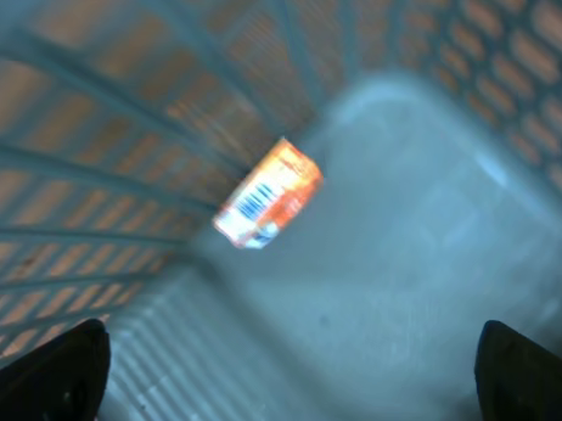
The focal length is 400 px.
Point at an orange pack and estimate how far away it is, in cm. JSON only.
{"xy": [275, 191], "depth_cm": 25.8}
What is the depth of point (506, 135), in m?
0.270
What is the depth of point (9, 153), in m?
0.130
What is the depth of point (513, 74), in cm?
22.3
